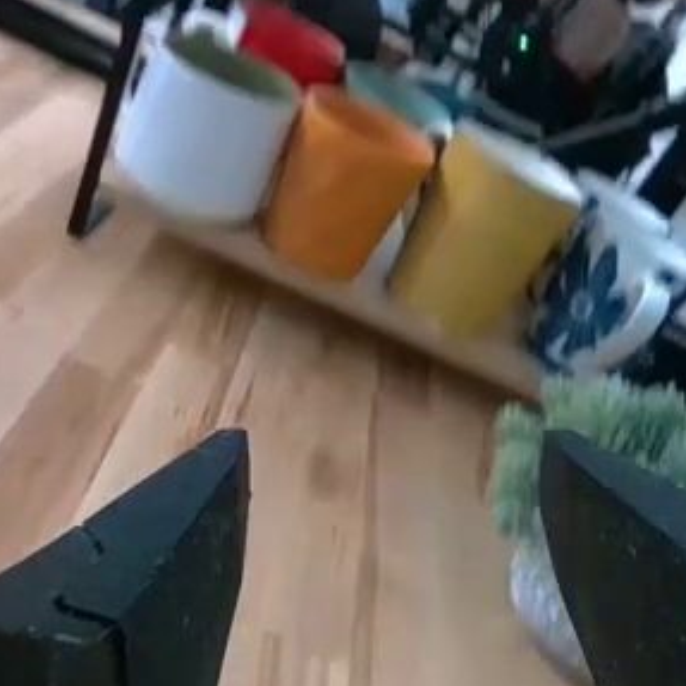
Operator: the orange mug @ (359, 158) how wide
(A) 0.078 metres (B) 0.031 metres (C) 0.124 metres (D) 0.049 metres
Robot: (A) 0.078 metres
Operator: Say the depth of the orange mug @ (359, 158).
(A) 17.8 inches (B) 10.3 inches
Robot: (A) 17.8 inches
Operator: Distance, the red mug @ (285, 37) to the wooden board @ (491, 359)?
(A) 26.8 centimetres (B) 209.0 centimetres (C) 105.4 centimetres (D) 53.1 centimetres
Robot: (A) 26.8 centimetres
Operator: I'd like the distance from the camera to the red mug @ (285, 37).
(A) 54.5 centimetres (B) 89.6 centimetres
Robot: (A) 54.5 centimetres
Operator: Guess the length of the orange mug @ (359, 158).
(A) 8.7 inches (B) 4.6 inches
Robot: (B) 4.6 inches
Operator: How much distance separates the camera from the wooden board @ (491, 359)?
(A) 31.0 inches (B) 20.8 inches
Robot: (B) 20.8 inches
